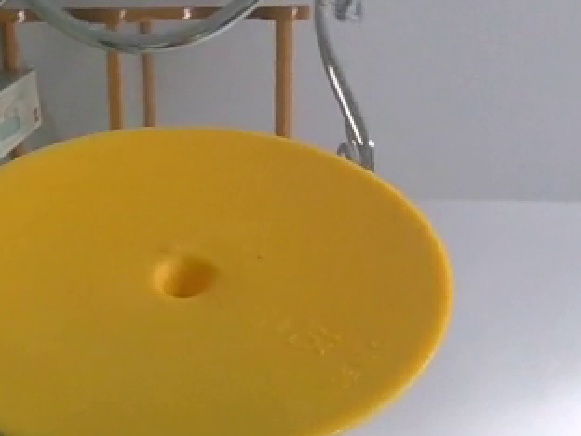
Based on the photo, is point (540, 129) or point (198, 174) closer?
point (198, 174)

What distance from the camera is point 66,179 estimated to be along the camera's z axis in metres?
0.119

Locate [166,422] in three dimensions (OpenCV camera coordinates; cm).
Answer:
(-1.3, 2.2, 8.5)

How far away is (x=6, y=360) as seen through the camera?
0.089 m

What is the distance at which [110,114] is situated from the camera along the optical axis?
64.0 cm

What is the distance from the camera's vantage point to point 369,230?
0.378 feet

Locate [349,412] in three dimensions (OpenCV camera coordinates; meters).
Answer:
(0.006, 0.021, 0.087)

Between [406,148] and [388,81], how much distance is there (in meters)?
0.124

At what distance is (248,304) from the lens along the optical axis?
101 millimetres

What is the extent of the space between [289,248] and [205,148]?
0.028 m

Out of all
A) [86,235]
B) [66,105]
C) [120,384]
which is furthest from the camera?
[66,105]

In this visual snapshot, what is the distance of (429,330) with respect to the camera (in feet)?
0.323

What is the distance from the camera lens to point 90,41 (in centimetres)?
35.9

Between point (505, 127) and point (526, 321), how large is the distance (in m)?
0.237

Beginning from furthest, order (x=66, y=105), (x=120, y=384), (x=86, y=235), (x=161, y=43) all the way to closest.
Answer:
1. (x=66, y=105)
2. (x=161, y=43)
3. (x=86, y=235)
4. (x=120, y=384)

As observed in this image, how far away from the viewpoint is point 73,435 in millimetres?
82

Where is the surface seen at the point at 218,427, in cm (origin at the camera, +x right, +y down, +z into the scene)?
(-0.8, 2.2, 8.4)

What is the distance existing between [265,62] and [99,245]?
2.526ft

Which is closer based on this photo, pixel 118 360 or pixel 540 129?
pixel 118 360

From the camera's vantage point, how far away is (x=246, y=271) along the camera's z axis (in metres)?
0.106

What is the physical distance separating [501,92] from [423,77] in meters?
0.092

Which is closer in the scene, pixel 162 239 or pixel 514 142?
pixel 162 239
